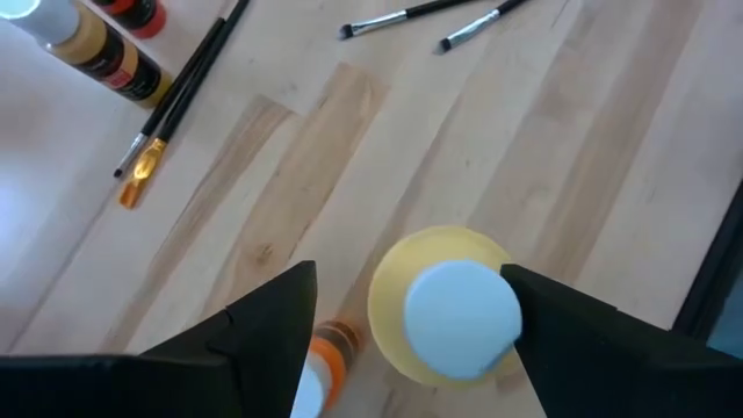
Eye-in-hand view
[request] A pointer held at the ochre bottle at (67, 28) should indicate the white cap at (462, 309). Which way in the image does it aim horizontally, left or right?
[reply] right
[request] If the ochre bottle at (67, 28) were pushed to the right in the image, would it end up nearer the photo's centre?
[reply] yes
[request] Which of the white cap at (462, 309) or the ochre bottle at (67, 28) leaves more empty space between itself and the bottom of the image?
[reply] the ochre bottle
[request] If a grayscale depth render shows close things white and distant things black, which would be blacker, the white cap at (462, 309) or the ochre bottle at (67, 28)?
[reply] the ochre bottle
